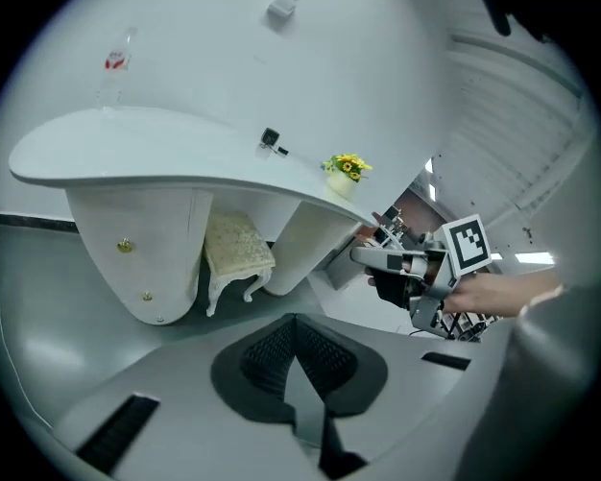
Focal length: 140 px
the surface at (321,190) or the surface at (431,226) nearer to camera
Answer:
The surface at (321,190)
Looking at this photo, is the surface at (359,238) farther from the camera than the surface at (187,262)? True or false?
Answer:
True
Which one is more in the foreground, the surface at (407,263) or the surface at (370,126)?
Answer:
The surface at (407,263)
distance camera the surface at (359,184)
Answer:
Roughly 115 centimetres
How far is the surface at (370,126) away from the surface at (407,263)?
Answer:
Roughly 103 centimetres
